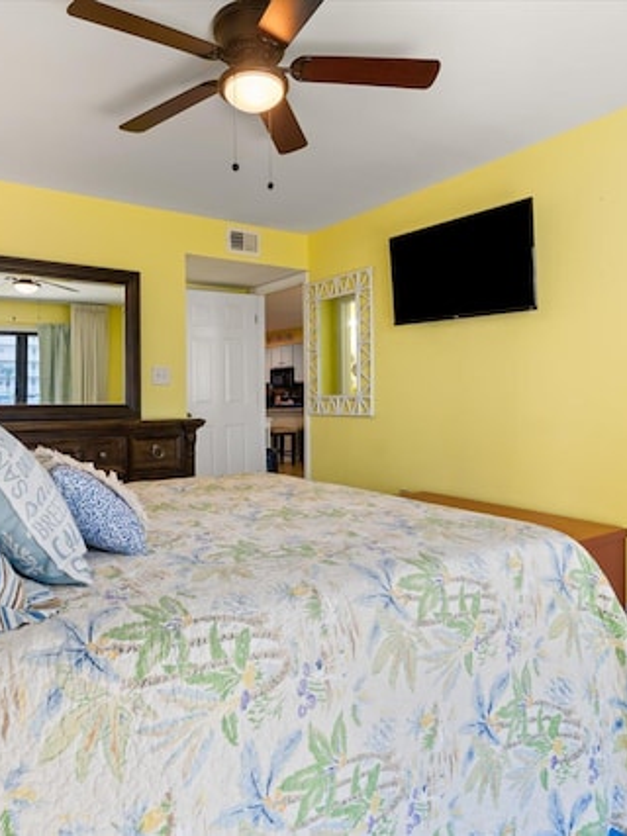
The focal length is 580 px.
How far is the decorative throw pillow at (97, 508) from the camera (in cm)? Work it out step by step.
Edges: (35, 449), (145, 550)
Real size: about 33.7 cm
Size in pixels = sqrt((145 - 35)^2 + (550 - 449)^2) = 149 px
Depth = focal length * real size / size in pixels = 580 * 33.7 / 149 = 131.2 cm
